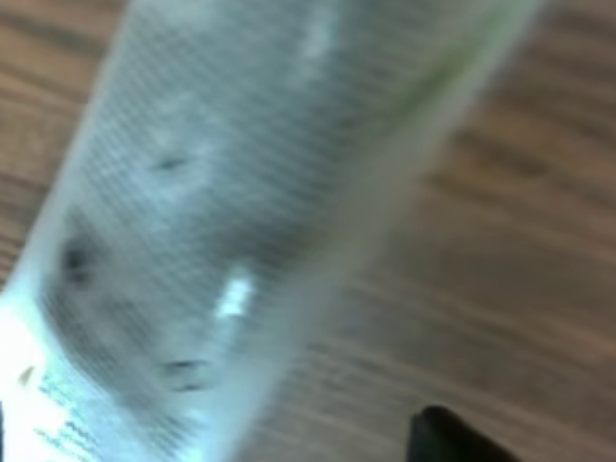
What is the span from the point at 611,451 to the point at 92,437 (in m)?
0.120

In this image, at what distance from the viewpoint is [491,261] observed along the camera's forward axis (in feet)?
0.437

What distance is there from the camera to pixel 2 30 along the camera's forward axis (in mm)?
117

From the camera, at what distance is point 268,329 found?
0.471 ft

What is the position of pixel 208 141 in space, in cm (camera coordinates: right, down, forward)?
(-2.0, -1.8, 12.5)

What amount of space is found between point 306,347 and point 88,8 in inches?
3.35

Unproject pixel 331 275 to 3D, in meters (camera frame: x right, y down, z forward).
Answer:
(0.004, 0.009, 0.137)

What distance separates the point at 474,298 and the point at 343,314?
0.088 feet

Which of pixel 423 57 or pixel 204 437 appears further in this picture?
pixel 204 437

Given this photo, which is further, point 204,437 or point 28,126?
point 204,437

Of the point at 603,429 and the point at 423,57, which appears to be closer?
the point at 423,57

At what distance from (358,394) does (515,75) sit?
76 mm

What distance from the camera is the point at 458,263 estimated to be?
134mm

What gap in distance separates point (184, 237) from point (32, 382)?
0.059 metres

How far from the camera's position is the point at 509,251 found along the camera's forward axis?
132 mm

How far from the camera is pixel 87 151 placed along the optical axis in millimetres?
127

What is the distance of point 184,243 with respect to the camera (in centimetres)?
13.5

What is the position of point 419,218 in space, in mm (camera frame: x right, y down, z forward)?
(21, -3, 130)

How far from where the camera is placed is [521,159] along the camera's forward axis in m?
0.124

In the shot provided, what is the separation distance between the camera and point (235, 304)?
0.141 meters

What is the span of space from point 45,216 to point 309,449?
0.275 feet
